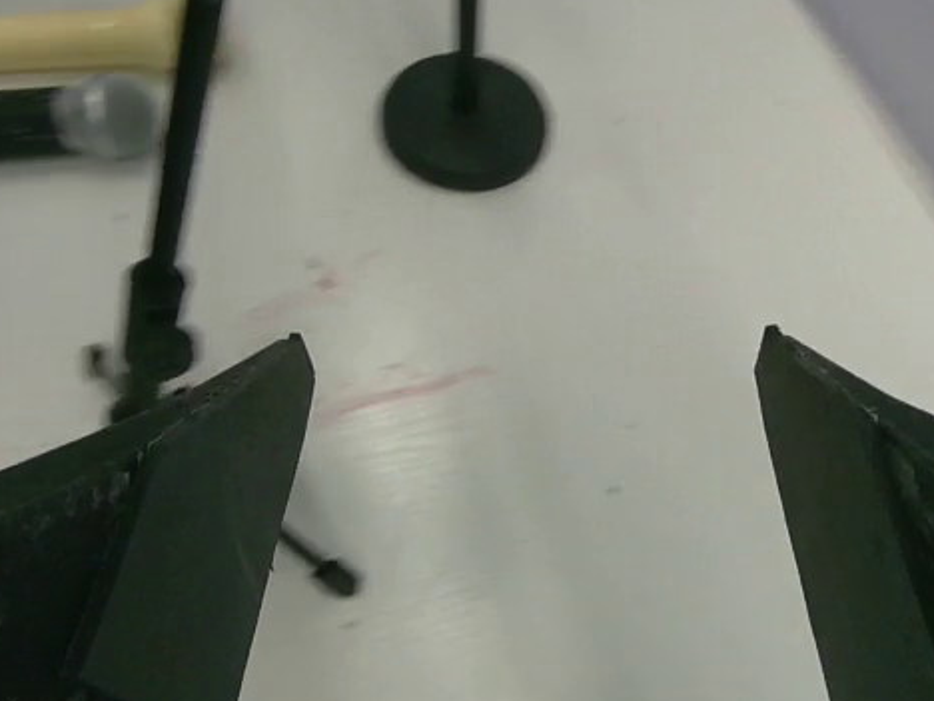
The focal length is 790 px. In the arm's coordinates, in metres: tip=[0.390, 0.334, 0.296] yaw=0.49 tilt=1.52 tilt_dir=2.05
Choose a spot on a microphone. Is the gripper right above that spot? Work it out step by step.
Microphone: at (106, 118)
Spot straight below the gripper: (402, 641)
Gap right in the image ≈ -0.206 m
Gap up in the image ≈ 0.266 m
Image right, in the arm's axes = (cos(yaw), sin(yaw)) = (cos(0.49), sin(0.49)) = (0.882, 0.471)
Image up, in the arm's axes = (-sin(yaw), cos(yaw)) = (-0.471, 0.882)
Move = gap right · image right + gap up · image up = -0.206 · (0.882, 0.471) + 0.266 · (-0.471, 0.882) = (-0.307, 0.138) m
New position = tip + move = (0.390, 0.334) + (-0.307, 0.138) = (0.083, 0.472) m
Distance to move = √((-0.307)² + 0.138²) = 0.337 m
Lined up (within 0.02 m)? 0.337 ≥ 0.02, so no
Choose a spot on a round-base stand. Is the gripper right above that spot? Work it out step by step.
Round-base stand: at (473, 150)
Spot straight below the gripper: (402, 641)
Gap right in the image ≈ 0.011 m
Gap up in the image ≈ 0.293 m
Image right, in the arm's axes = (cos(yaw), sin(yaw)) = (cos(0.49), sin(0.49)) = (0.882, 0.471)
Image up, in the arm's axes = (-sin(yaw), cos(yaw)) = (-0.471, 0.882)
Move = gap right · image right + gap up · image up = 0.011 · (0.882, 0.471) + 0.293 · (-0.471, 0.882) = (-0.128, 0.264) m
New position = tip + move = (0.390, 0.334) + (-0.128, 0.264) = (0.262, 0.598) m
Distance to move = √((-0.128)² + 0.264²) = 0.293 m
Lined up (within 0.02 m)? 0.293 ≥ 0.02, so no
